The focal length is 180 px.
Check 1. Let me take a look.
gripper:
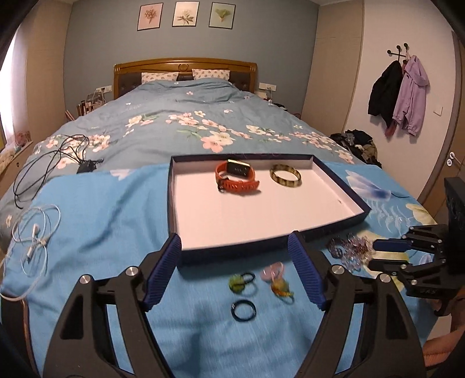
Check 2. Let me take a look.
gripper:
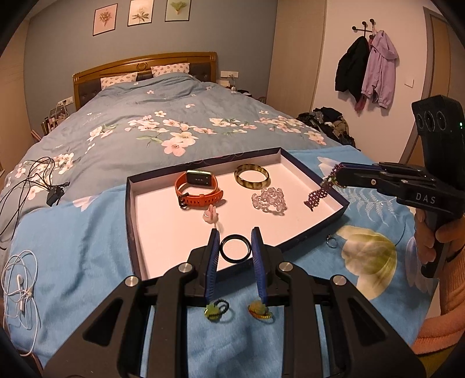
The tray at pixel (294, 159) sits thirty-four centimetres from the camera.
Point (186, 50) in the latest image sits one hundred sixty-four centimetres from the camera.
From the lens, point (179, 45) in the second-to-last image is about one hundred fifty-eight centimetres away.
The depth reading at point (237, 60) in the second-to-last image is one hundred eighty-five centimetres.
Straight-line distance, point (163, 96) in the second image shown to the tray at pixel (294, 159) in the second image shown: one hundred thirty-four centimetres.
